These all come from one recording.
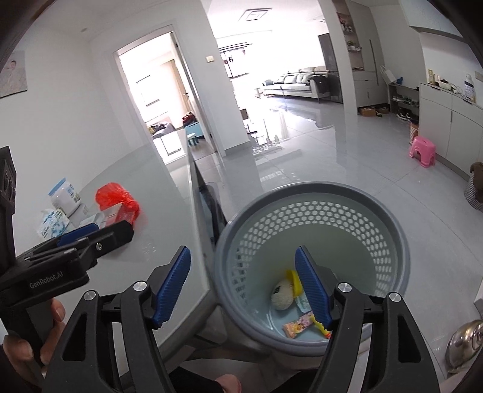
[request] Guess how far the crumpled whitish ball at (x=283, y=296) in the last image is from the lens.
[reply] 369 millimeters
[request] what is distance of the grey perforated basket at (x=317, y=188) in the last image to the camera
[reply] 300 millimeters
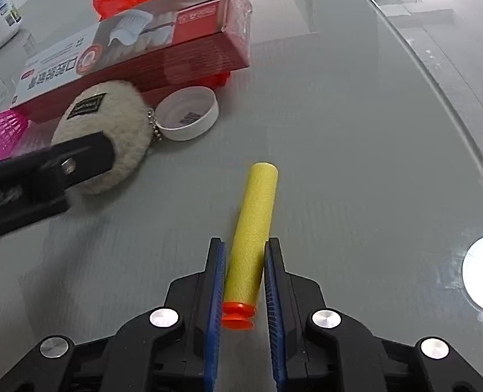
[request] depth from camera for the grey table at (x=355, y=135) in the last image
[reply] 178 millimeters
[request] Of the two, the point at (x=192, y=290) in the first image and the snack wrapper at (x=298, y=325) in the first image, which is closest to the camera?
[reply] the point at (x=192, y=290) in the first image
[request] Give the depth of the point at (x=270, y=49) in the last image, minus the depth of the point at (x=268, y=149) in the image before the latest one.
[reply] -1985 millimeters
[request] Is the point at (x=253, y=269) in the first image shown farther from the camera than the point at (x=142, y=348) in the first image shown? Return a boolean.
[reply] true
